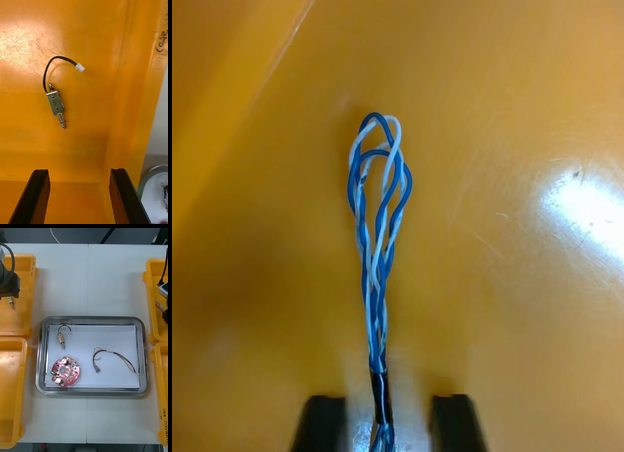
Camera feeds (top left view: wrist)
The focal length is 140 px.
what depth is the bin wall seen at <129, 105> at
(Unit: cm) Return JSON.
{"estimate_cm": 14.2}
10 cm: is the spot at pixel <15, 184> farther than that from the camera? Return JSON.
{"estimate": true}
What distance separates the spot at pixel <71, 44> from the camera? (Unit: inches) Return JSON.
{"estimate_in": 6.5}
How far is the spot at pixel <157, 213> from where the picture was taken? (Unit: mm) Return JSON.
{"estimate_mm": 244}
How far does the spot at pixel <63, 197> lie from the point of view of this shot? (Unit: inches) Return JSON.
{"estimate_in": 7.8}
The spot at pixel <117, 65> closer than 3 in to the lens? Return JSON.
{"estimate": false}
